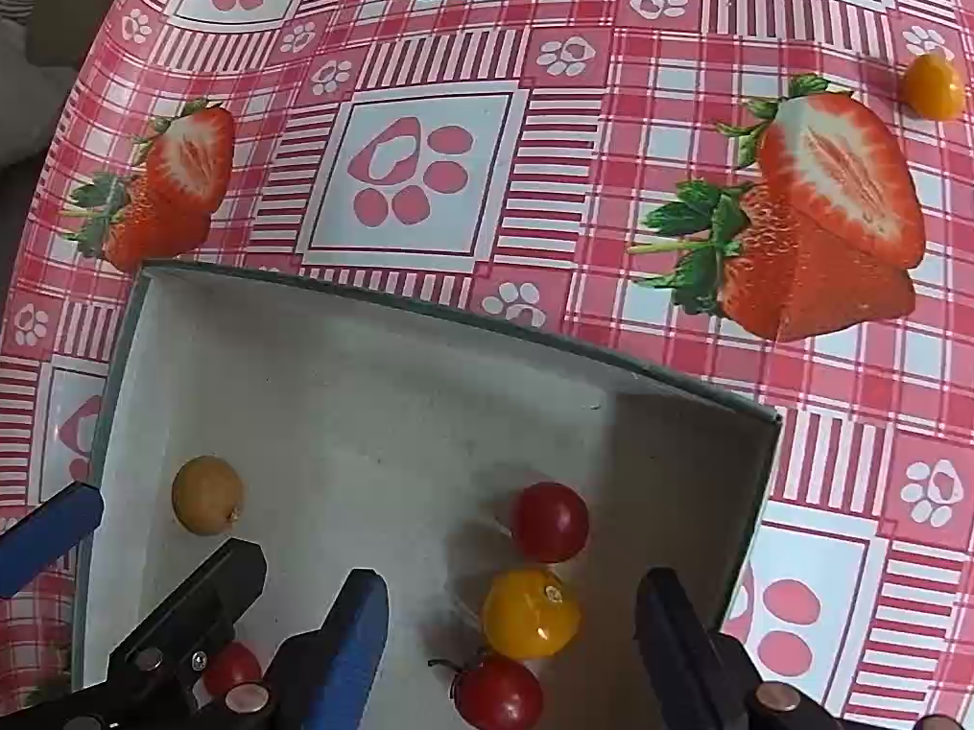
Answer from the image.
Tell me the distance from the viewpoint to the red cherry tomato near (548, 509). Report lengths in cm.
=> Around 14.7 cm
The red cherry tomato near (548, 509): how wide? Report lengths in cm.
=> Around 2.0 cm
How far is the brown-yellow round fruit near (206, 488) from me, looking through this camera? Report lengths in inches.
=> Around 6.9 in
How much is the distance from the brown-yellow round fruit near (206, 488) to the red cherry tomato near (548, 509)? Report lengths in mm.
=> Around 111 mm
